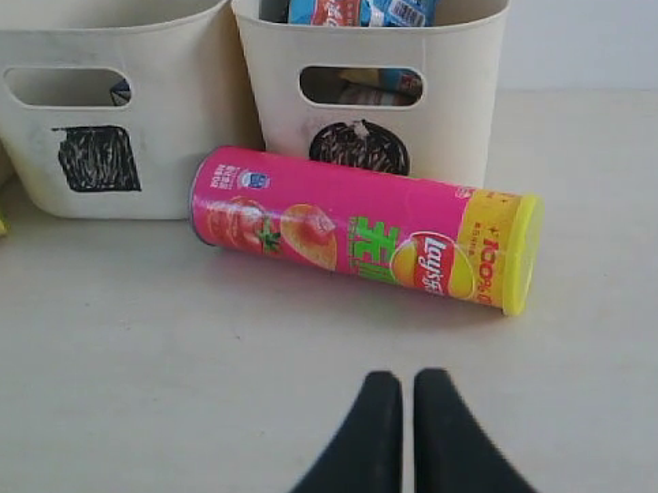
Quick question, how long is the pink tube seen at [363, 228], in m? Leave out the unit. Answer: 0.213
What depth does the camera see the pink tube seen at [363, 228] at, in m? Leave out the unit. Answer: 0.384
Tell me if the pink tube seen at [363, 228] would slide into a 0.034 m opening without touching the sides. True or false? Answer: false
